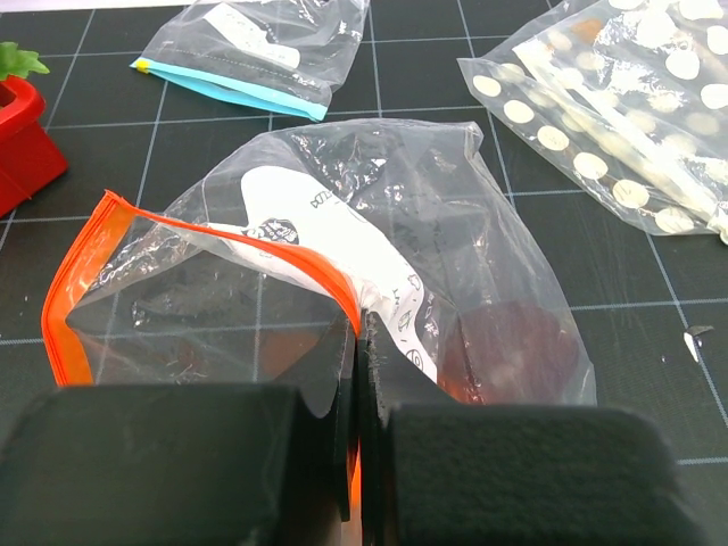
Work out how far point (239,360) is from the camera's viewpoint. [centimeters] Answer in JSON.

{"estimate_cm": 30.4}

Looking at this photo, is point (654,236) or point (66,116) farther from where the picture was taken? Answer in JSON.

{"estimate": "point (66,116)"}

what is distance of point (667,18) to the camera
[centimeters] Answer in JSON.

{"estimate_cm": 39.3}

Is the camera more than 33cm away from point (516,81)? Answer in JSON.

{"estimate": true}

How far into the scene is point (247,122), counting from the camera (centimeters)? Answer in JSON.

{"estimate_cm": 42.1}

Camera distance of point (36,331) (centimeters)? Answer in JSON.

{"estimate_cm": 32.0}

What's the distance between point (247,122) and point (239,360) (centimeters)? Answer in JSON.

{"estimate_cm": 23.4}

